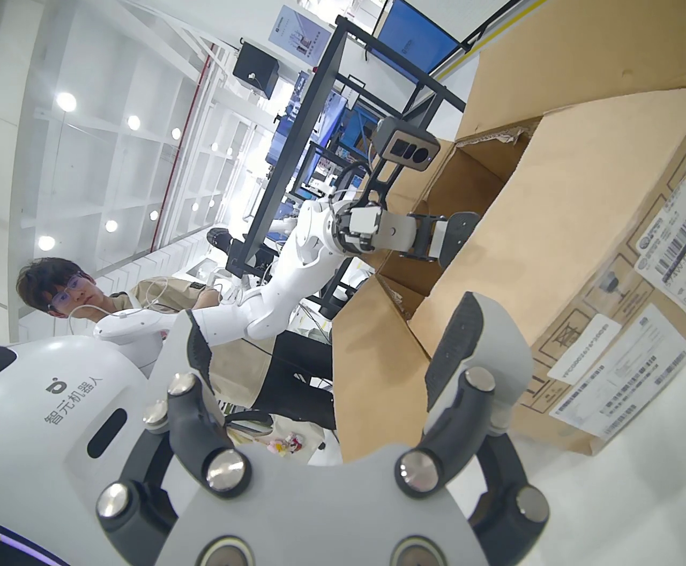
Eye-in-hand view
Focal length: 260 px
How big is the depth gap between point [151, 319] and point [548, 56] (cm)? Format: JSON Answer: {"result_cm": 33.0}
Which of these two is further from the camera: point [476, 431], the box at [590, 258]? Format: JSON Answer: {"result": "box at [590, 258]"}
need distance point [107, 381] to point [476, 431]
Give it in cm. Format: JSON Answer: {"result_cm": 44.5}
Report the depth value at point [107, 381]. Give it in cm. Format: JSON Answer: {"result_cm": 33.4}
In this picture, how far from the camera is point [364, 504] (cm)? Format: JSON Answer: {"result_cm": 5.5}
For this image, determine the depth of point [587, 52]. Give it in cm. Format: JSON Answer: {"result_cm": 17.5}
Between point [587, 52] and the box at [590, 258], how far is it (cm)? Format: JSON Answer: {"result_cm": 18.1}
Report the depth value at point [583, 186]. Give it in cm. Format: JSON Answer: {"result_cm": 15.9}
